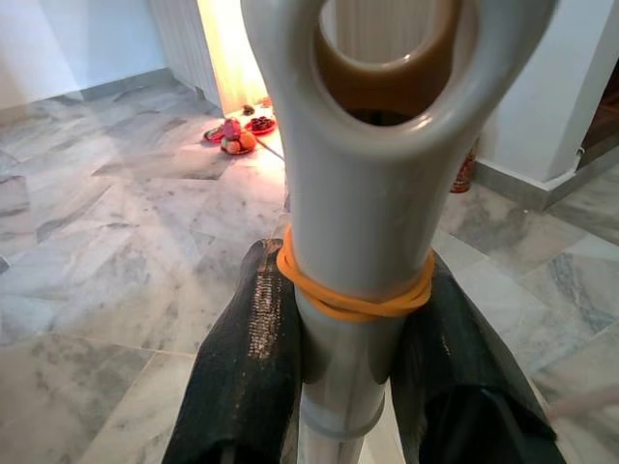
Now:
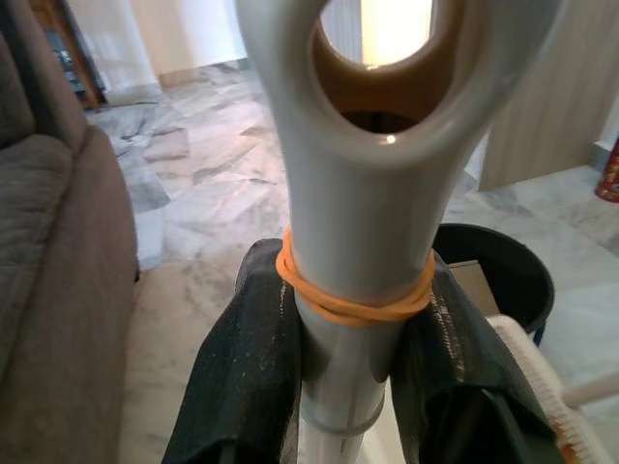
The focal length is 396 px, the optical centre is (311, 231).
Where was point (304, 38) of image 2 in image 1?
on the gripper
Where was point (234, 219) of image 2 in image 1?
[93, 275]
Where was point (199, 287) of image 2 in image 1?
[55, 367]
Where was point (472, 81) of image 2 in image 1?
on the gripper
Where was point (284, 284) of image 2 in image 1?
on the gripper
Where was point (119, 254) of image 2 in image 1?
out of view
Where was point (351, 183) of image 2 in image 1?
moved
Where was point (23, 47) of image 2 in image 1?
out of view
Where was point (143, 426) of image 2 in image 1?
out of view
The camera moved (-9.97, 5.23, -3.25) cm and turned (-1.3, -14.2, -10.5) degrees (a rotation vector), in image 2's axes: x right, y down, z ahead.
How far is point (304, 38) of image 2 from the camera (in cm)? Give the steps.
Same point in image 1: it moves with the camera, so can't triangulate
Depth ≈ 5.9 cm
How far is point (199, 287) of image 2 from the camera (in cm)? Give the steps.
Same point in image 1: (55, 367)
Lens distortion: small
With the camera's turn undone = (55, 367) rotated by (1.3, 14.2, 10.5) degrees = (161, 307)
Disparity in x = 161 - 199 = -38 px
Pixels from centre = 161 - 311 = -150 px
Depth = (focal length * move right - pixels from centre * move ahead) / disparity = (396 * (-9.97) - (-150) * (-3.25)) / (-38) = (-3948.12 - 487.5) / (-38) = -4435.62 / (-38) = 116.7 cm
